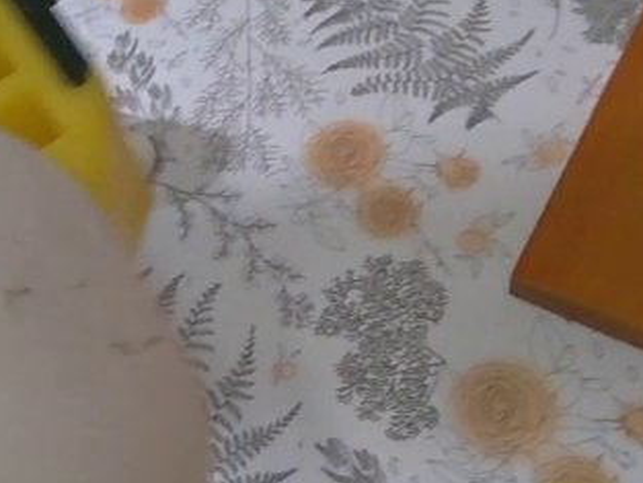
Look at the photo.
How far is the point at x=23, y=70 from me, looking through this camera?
12.4 cm

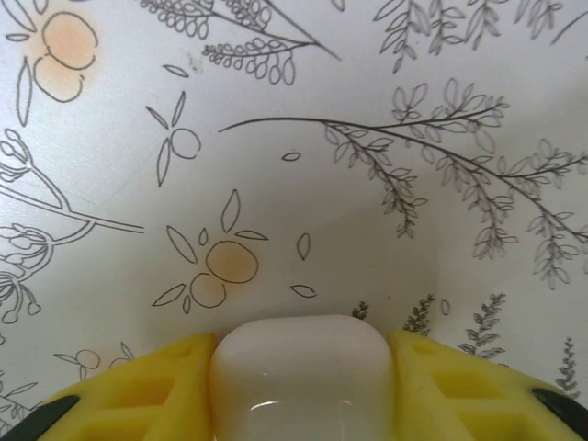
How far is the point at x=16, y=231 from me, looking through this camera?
8.3 cm

